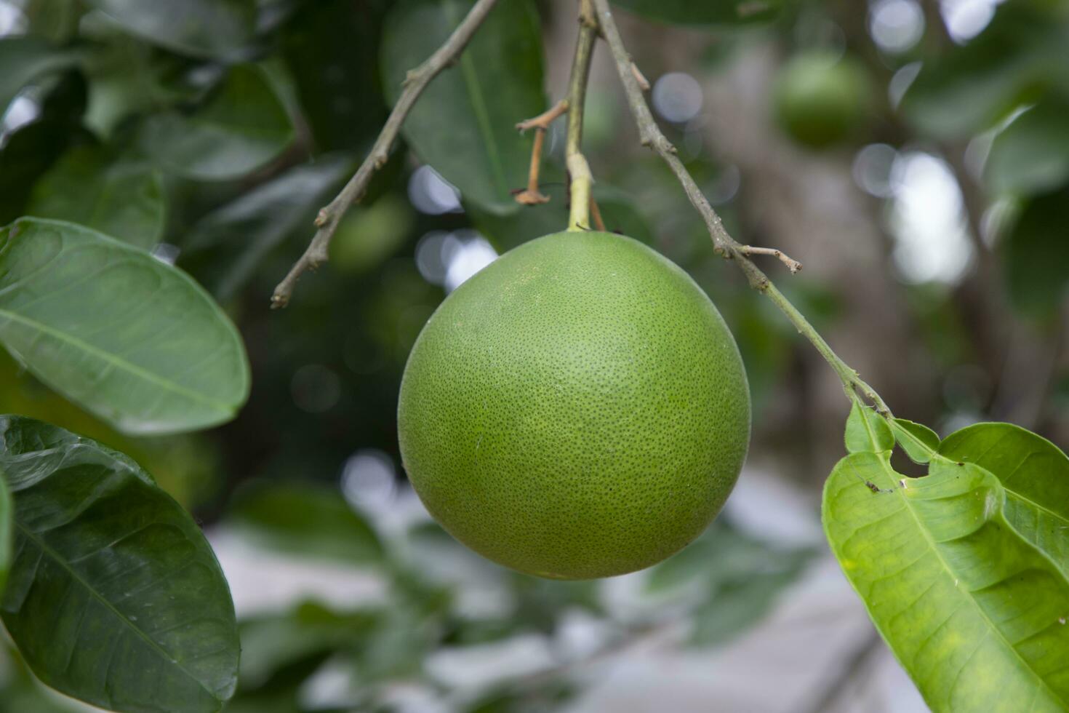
### How far does the camera sit from the thin twig @ (537,153)?
64 cm

### How much extra depth does the spot at pixel (329,73) have over the green pomelo fruit @ (574,408)?
22 cm

### Which is closer to where the photo was taken from, the spot at pixel (269,113) or the spot at pixel (481,336)?
the spot at pixel (481,336)

### When you look at this picture and think about how far things are from the camera, which would you say is nearer, the blurred green leaf @ (261,223) or the spot at pixel (1025,166)?
the blurred green leaf @ (261,223)

### I'd like to know the distance between the thin twig @ (537,153) and the blurred green leaf @ (261,223).
20 cm

